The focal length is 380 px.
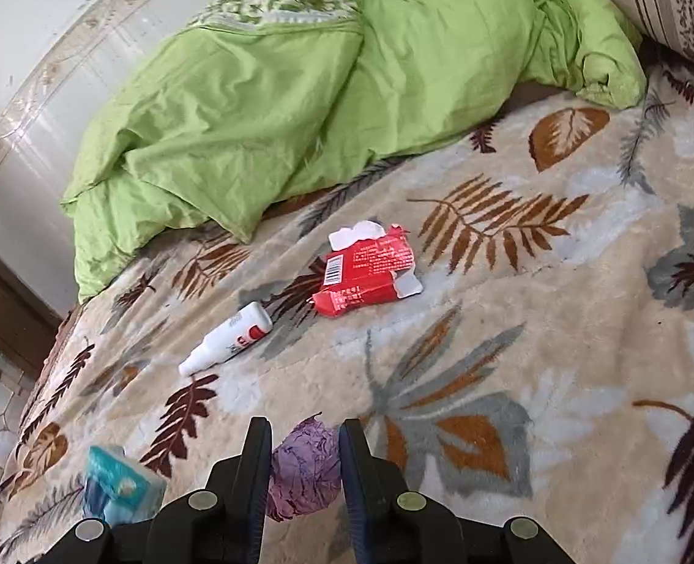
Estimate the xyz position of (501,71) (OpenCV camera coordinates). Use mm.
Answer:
(206, -277, 406)

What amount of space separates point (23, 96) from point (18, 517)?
960mm

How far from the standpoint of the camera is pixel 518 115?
0.439 metres

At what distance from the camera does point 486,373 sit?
0.205m

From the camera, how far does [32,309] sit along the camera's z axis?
32.88 inches

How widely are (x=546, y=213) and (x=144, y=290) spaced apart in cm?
53.6

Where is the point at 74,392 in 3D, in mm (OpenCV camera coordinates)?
(-385, 148, 416)

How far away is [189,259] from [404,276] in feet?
1.136

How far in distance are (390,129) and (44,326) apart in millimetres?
1088

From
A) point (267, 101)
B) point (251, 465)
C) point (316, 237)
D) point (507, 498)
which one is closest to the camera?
point (251, 465)

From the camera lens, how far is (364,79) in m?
0.460

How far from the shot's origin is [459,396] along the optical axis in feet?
0.666

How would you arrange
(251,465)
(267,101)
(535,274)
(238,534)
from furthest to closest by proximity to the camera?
(267,101), (535,274), (251,465), (238,534)

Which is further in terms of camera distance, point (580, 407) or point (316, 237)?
point (316, 237)

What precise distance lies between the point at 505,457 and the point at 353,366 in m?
0.124

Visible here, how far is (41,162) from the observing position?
0.726 meters

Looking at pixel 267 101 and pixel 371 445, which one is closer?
pixel 371 445

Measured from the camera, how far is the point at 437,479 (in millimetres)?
171

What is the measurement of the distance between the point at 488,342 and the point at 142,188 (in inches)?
19.30

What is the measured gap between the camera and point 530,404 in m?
0.179

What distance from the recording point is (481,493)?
6.10 inches

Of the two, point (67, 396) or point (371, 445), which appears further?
point (67, 396)

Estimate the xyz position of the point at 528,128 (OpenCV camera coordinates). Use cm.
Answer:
(22.6, -19.4, 39.9)
